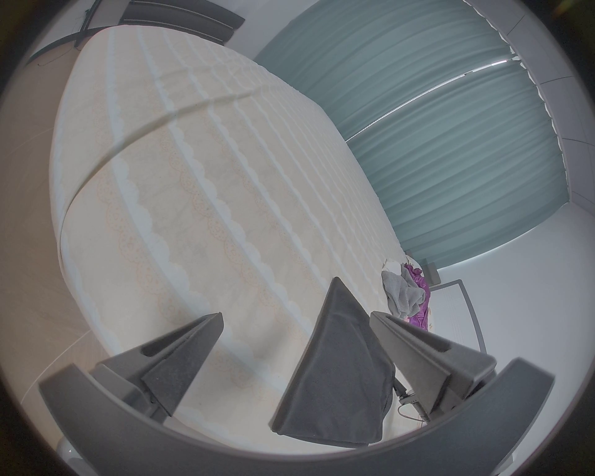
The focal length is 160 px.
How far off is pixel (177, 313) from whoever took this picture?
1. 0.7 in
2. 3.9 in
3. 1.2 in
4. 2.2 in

2.

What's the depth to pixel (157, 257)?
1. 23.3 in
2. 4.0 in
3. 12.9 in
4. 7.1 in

2.

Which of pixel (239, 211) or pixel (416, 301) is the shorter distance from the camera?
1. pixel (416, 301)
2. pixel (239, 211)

2.

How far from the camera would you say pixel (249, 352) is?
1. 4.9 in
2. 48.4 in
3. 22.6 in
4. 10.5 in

1.

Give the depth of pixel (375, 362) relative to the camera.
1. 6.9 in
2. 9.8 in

2.

